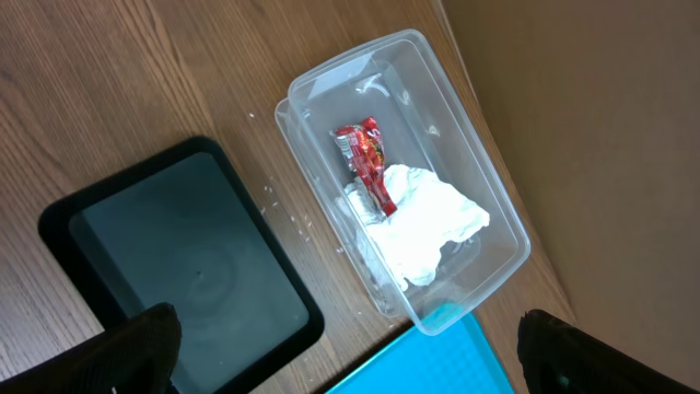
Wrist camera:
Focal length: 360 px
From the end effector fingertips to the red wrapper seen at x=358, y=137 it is fifteen inches.
